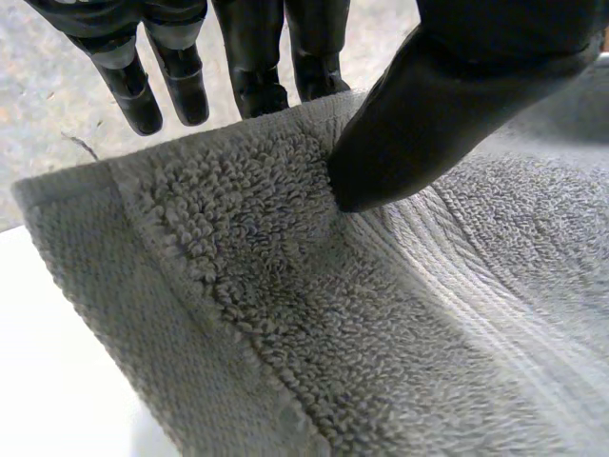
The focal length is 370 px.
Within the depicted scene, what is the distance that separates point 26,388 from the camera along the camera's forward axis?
0.230 metres

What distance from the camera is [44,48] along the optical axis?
1.597 ft

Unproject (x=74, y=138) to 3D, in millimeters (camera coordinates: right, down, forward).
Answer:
(-333, -135, 535)

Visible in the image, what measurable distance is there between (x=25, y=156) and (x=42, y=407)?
0.431 metres

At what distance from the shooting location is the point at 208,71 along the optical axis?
0.602 meters

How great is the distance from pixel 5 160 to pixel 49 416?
44.2 centimetres

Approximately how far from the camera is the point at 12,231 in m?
0.502

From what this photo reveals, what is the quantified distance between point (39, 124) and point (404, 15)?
2.272 feet

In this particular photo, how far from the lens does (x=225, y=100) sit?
2.071 ft

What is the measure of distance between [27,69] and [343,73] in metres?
0.514

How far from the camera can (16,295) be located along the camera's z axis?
0.339 metres

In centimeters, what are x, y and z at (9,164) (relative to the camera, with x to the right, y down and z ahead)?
(-40.4, -9.2, 50.6)

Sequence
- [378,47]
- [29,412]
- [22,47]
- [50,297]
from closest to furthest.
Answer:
[29,412] < [50,297] < [22,47] < [378,47]

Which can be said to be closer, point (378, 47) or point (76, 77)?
point (76, 77)

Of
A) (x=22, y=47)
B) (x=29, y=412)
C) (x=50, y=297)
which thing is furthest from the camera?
(x=22, y=47)

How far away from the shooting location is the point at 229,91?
632 millimetres

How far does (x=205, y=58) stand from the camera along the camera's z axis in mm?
594

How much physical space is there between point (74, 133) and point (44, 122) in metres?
0.038

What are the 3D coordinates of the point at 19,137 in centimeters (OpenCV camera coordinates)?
(-38.8, -12.8, 50.2)

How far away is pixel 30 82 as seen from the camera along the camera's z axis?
1.608 ft

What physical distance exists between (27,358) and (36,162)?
1.222 feet

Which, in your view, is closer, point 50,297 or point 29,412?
point 29,412
